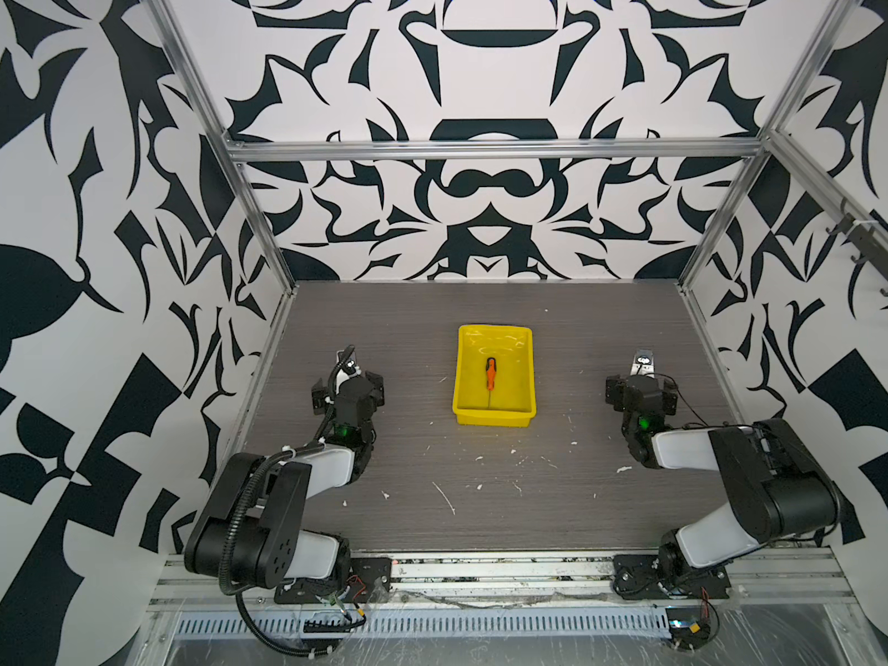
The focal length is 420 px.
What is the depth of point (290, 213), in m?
1.10
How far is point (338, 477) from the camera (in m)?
0.64
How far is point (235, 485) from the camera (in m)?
0.47
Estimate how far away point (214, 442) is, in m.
0.94
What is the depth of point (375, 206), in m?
1.09
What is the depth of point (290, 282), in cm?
126.8
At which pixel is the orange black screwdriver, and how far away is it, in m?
(491, 364), 1.027 m
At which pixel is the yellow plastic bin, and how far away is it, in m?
(510, 402), 0.990 m
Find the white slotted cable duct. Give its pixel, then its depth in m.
(217, 628), 0.710 m
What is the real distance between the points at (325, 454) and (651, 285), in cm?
103.6
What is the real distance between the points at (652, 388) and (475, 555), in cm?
44.7
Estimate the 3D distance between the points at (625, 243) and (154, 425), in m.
1.17
